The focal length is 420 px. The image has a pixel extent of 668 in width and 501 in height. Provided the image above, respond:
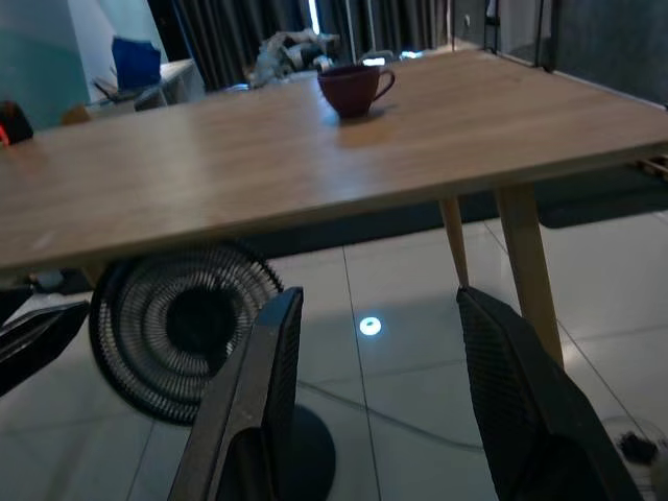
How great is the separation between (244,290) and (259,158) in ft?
0.701

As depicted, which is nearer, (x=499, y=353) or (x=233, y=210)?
(x=499, y=353)

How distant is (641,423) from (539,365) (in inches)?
40.09

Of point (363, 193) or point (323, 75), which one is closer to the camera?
point (363, 193)

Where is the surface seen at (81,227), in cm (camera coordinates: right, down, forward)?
(-26.8, -2.2, 45.2)

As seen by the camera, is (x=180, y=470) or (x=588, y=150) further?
(x=588, y=150)

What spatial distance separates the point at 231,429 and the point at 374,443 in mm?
941

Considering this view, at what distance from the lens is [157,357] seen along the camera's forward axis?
658mm

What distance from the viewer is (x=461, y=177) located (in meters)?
0.370

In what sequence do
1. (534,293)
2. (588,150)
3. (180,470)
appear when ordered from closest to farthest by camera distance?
(180,470) < (588,150) < (534,293)

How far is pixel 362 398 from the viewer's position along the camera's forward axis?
1013 millimetres

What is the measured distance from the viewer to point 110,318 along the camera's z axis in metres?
0.631

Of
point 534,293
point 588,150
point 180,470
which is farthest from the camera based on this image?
point 534,293

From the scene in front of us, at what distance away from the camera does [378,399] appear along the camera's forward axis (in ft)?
3.287

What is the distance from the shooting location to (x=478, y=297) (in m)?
0.101

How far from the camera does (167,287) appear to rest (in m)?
0.633

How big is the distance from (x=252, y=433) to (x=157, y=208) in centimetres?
43.4

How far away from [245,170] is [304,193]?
124 mm

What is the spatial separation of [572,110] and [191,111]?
2.275 feet

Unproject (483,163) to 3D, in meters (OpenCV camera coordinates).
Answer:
(0.136, -0.076, 0.385)

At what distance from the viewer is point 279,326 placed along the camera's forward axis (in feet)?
0.269

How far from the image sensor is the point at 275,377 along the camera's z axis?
7.4 centimetres

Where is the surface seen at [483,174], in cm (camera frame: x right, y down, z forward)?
(13.0, -6.3, 36.9)
